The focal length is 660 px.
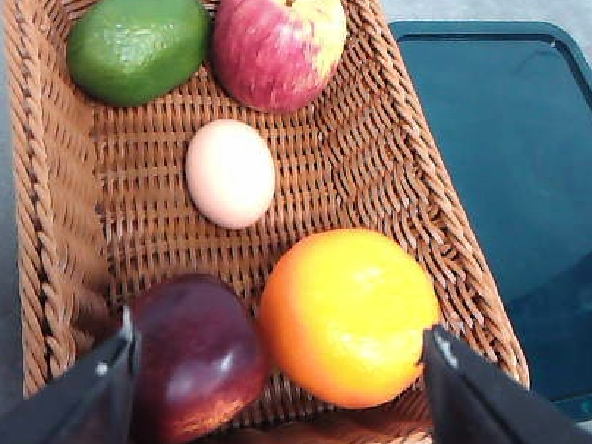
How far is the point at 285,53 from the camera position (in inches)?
12.95

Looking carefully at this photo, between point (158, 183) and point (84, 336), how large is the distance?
0.102 meters

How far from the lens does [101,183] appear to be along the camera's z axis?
332 millimetres

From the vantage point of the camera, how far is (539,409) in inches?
3.77

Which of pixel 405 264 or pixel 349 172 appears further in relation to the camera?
pixel 349 172

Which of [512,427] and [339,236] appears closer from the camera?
[512,427]

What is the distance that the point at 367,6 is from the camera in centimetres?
37.1

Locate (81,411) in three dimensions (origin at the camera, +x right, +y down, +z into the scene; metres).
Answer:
(-0.031, 0.027, 0.096)

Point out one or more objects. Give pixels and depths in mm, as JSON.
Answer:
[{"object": "pale egg", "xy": [230, 172], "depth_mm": 315}, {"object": "orange", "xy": [349, 317], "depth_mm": 272}, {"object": "shallow brown woven wicker basket", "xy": [41, 204], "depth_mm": 263}, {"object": "green avocado-like fruit", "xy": [138, 40], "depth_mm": 318}, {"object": "dark red plum-like fruit", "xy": [192, 358], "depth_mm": 247}, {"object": "red-yellow apple", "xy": [280, 35], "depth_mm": 325}]

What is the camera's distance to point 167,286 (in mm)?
265

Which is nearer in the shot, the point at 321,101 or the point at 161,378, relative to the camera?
the point at 161,378

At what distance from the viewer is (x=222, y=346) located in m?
0.252

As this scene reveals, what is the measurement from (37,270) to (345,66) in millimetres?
210

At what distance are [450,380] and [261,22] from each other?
252mm

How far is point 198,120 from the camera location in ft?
1.208

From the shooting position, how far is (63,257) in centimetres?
26.7

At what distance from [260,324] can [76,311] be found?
78 millimetres

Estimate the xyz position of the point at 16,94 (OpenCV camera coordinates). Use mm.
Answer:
(-120, -55, 284)
